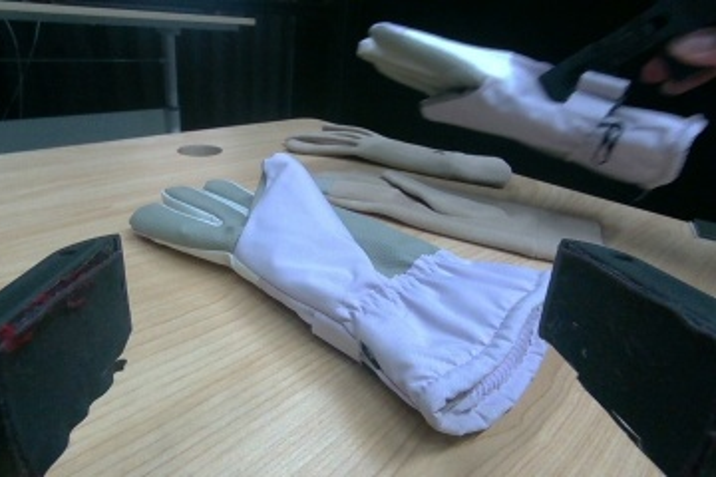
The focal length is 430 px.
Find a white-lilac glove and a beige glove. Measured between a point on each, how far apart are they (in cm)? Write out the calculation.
White-lilac glove: pixel (627, 142), depth ≈ 29.7 cm
Beige glove: pixel (343, 140), depth ≈ 49.5 cm
Offset in the image plane ≈ 18.2 cm
Depth offset = 49.5 - 29.7 = 19.8 cm
Distance = sqrt(offset in the image plane^2 + depth offset^2) = sqrt(18.2^2 + 19.8^2) = 26.9 cm
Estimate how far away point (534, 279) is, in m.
0.21
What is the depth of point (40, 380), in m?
0.06
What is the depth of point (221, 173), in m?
0.42
